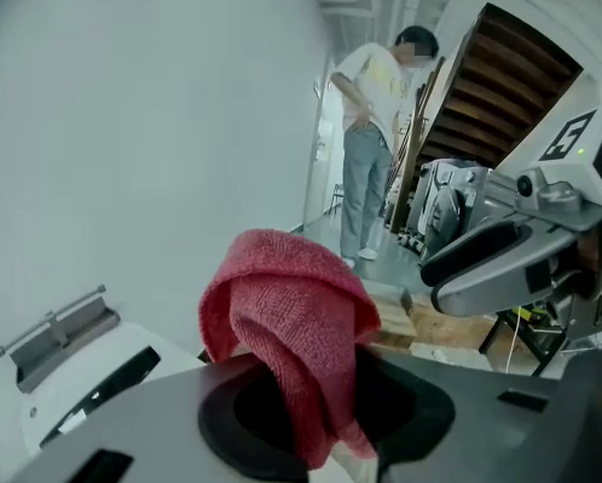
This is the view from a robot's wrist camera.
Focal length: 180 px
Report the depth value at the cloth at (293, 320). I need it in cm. Somewhere near 6.2 cm.
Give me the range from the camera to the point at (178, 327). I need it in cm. 63.7 cm, roughly.
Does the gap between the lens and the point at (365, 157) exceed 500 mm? Yes
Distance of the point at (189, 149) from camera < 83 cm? Yes
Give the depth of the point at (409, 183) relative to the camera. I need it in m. Close to 2.531 m.
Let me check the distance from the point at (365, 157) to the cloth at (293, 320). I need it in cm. That's roughly 116.1 cm.
